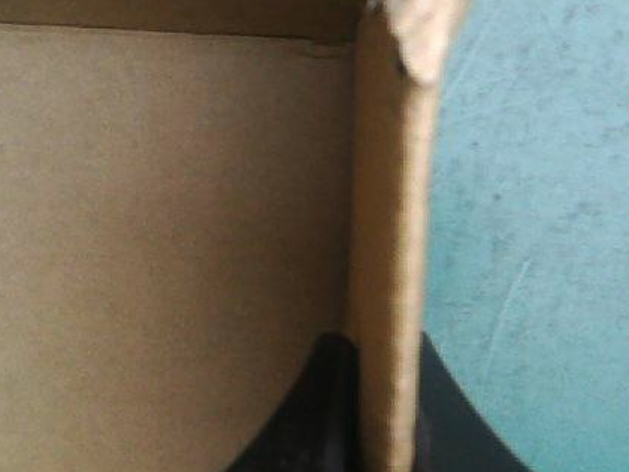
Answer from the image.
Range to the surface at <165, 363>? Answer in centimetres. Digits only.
17.4
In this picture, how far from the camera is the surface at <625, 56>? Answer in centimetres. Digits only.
17.3
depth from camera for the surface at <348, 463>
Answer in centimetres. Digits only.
8.7
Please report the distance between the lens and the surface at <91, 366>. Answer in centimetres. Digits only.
17.4
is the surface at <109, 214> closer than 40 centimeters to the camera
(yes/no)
Yes.
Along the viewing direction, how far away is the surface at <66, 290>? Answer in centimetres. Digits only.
17.1
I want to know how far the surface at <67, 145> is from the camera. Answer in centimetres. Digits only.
16.4
